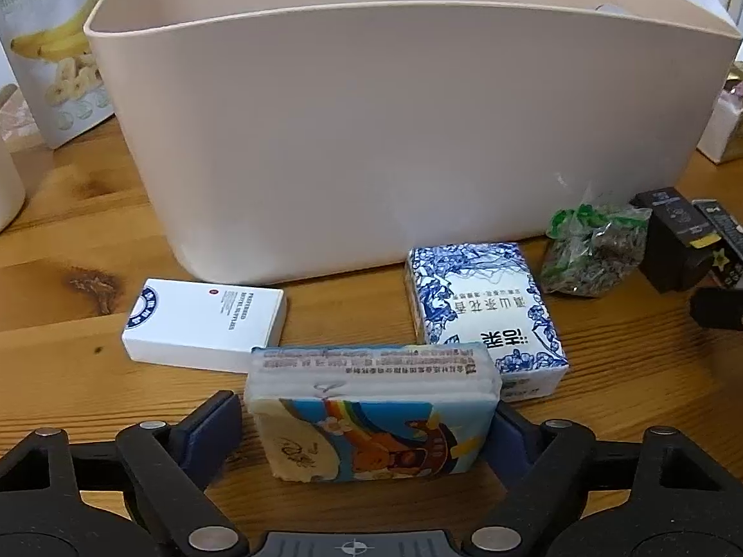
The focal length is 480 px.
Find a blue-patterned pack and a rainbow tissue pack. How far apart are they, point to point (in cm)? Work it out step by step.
Blue-patterned pack: pixel (485, 307), depth ≈ 16.7 cm
Rainbow tissue pack: pixel (376, 416), depth ≈ 11.3 cm
Gap across the image ≈ 4.8 cm
Depth gap = 16.7 − 11.3 = 5.4 cm
Distance = √(gap across the image² + depth gap²) = √(4.8² + 5.4²) = 7.2 cm
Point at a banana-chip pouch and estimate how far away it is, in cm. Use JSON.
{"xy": [54, 37], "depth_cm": 25.9}
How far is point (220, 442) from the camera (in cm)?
12.1
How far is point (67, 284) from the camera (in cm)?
20.8
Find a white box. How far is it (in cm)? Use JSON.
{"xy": [205, 323], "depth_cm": 17.3}
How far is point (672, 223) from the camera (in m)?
0.19
